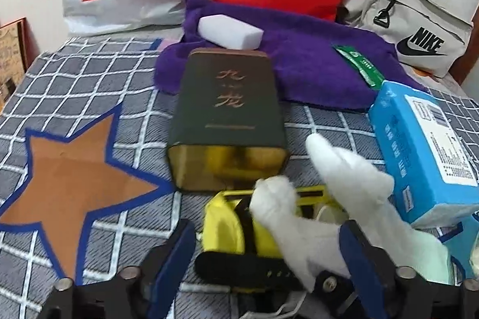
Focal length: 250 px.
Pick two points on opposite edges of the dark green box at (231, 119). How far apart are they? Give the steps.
Physical span: about 7.4 cm
Endpoints: (172, 119), (282, 119)
Span in pixels = 282 - 172 = 110 px
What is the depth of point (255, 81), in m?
0.187
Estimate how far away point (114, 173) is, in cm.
18.0
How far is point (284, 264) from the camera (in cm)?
13.6
